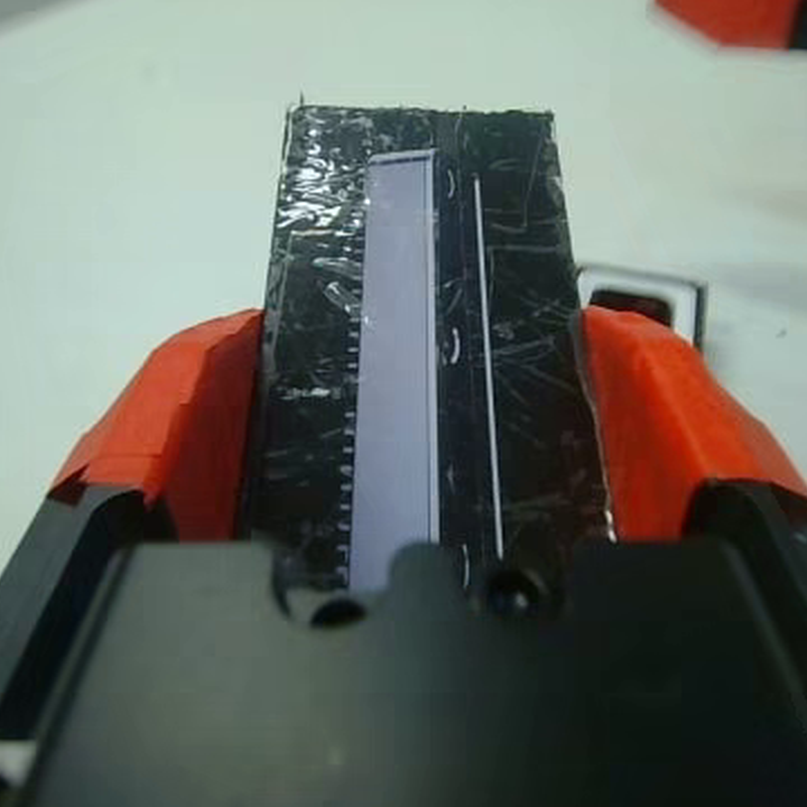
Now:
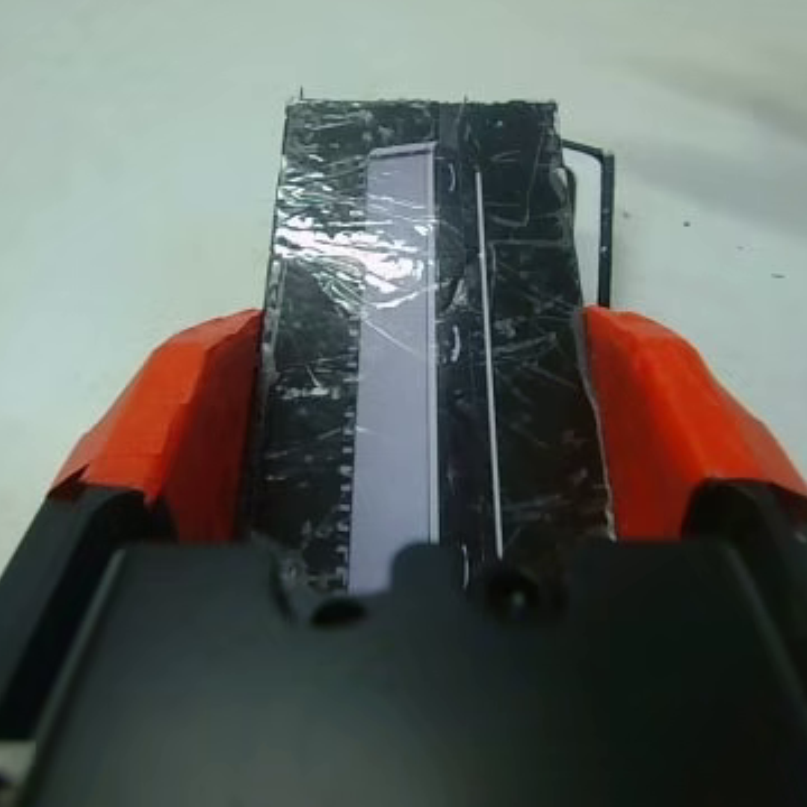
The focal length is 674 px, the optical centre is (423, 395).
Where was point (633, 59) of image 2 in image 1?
[741, 196]
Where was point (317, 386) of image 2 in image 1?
moved
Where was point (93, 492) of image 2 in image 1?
on the gripper
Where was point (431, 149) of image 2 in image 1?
moved
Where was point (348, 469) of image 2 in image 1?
moved
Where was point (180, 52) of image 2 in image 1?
hidden
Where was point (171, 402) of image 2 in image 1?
on the gripper
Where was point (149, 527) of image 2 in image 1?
on the gripper
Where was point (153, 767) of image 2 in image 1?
on the gripper
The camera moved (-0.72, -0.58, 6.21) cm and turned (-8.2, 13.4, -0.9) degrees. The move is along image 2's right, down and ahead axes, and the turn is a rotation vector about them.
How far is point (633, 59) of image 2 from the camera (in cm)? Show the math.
In image 1: (741, 196)
Lens distortion: small
With the camera's turn undone = (741, 196) rotated by (8.2, -13.4, 0.9) degrees = (579, 110)
Parallax in x = 579 - 633 = -54 px
Pixels from centre = 579 - 423 = 156 px
Depth = (focal length × move right - pixels from centre × move ahead) / parallax = (674 × (-0.72) - 156 × 6.21) / (-54) = (-485.28 - 968.76) / (-54) = -1454.04 / (-54) = 26.9 cm
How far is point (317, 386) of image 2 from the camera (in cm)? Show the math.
In image 1: it moved, so can't triangulate
Depth ≈ 11.3 cm
